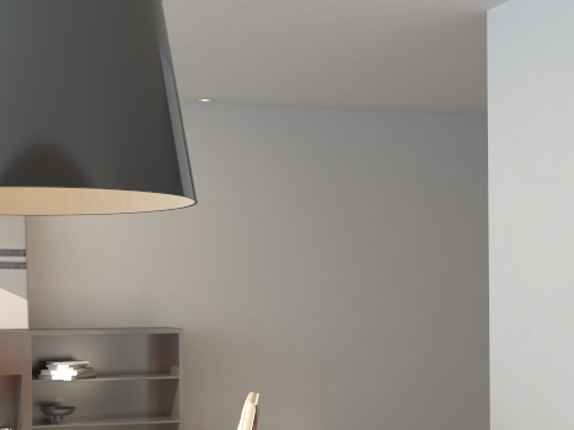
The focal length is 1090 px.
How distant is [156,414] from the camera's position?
30.3ft

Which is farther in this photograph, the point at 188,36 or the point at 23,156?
the point at 188,36

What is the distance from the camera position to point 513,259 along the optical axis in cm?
644

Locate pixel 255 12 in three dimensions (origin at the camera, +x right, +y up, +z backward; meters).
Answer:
(-0.20, 1.22, -6.70)

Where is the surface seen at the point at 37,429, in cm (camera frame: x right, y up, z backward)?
(-209, -179, -891)

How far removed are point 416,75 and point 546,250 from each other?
2.93 metres

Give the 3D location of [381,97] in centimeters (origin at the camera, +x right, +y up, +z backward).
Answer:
(82, 101, -967)

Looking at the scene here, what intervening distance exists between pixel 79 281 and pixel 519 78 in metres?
4.43

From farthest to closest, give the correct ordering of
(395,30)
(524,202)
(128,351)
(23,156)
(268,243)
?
(268,243)
(128,351)
(395,30)
(524,202)
(23,156)

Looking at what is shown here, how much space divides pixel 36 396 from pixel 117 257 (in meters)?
1.39

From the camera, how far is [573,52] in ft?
19.5

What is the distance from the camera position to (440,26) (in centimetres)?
716

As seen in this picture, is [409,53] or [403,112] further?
[403,112]

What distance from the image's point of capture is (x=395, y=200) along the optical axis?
408 inches

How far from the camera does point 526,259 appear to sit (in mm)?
6308

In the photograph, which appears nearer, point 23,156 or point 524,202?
point 23,156

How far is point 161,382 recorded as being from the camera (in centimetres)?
931

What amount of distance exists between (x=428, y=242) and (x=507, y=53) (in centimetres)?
407

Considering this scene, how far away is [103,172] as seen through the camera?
5.27ft

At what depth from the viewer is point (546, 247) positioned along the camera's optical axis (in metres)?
6.13

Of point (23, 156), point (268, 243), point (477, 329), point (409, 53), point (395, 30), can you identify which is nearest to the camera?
point (23, 156)

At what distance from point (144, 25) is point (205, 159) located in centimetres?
804

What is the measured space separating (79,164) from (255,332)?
8.29 metres
